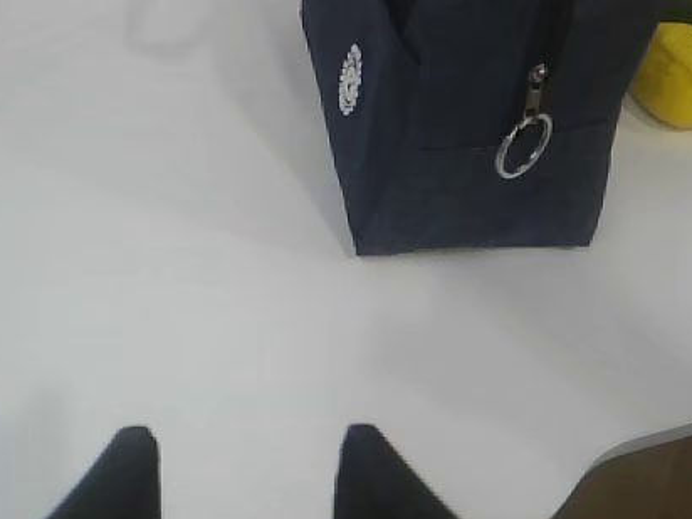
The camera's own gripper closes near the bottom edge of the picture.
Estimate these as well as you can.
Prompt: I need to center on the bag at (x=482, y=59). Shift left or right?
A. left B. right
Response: B. right

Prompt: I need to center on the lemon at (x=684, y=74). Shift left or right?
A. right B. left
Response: A. right

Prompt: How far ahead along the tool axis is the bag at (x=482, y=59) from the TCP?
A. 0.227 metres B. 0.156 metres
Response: A. 0.227 metres

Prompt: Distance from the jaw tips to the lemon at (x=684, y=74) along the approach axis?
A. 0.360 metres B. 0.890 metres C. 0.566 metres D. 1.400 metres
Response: A. 0.360 metres

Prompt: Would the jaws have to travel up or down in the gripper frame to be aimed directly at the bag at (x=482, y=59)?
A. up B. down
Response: A. up

